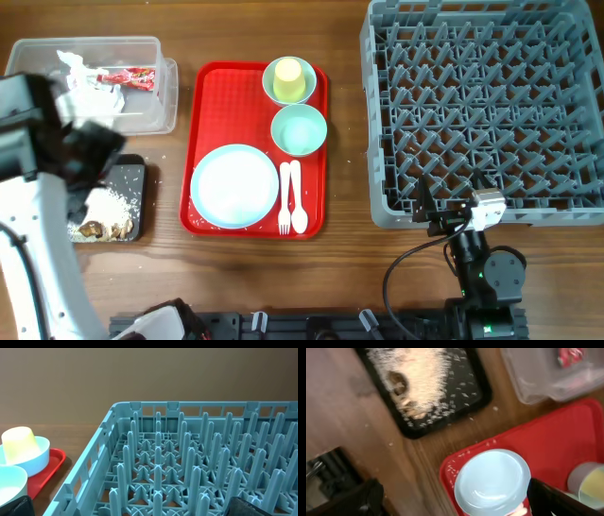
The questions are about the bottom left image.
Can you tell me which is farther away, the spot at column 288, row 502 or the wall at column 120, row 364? The wall at column 120, row 364 is farther.
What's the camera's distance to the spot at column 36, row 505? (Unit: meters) Somewhere near 0.324m.
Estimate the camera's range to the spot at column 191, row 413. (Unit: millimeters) 518mm or so.
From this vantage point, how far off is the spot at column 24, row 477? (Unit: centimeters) I'd estimate 32.1cm.
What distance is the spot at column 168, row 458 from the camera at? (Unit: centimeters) Roughly 41.1cm.
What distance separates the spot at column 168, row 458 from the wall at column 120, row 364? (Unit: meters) Straight line: 0.296m.
